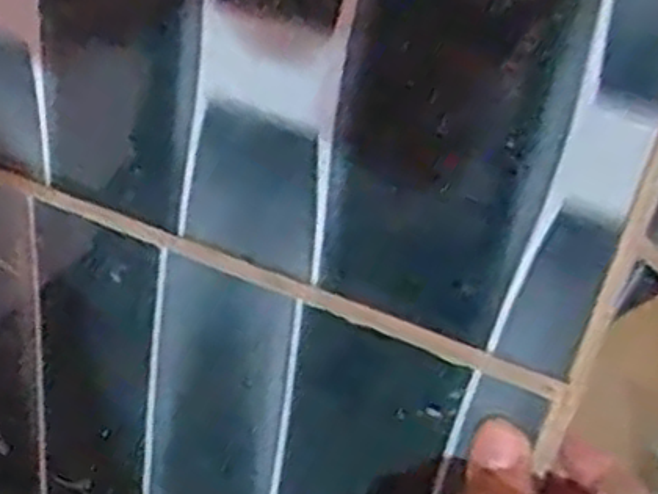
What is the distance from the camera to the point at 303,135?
36.6 cm

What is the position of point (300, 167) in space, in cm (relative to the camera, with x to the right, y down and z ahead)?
(-1.2, -3.0, 37.3)

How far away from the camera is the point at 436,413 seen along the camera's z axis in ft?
1.213

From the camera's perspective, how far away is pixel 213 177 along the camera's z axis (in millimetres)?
391

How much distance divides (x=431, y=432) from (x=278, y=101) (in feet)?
0.457

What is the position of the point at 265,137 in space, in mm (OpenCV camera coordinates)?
(-26, -41, 373)

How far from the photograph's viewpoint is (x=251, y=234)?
0.397m

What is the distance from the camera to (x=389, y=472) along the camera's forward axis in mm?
394

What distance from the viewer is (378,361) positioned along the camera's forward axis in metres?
0.373

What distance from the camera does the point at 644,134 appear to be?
1.011 ft

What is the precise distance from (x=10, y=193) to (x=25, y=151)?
0.021 metres

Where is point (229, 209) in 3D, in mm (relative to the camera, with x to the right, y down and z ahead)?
(-42, -15, 395)

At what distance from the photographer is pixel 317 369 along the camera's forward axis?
0.388 m

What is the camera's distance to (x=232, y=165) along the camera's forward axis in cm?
38.5

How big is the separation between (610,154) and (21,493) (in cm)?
37.3
